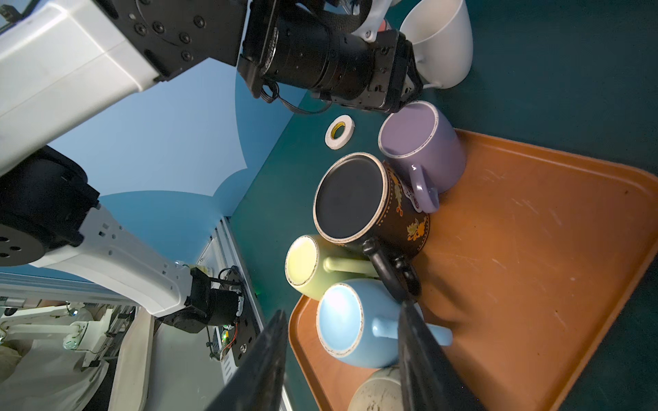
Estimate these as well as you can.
Distance from the fingertips to the purple mug located at 421,147: 20.6 centimetres.
To be level with the orange tray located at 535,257, the gripper must still advance 11.1 centimetres.
The photo places the white mug located at 451,37 at a depth of 28.7 centimetres.
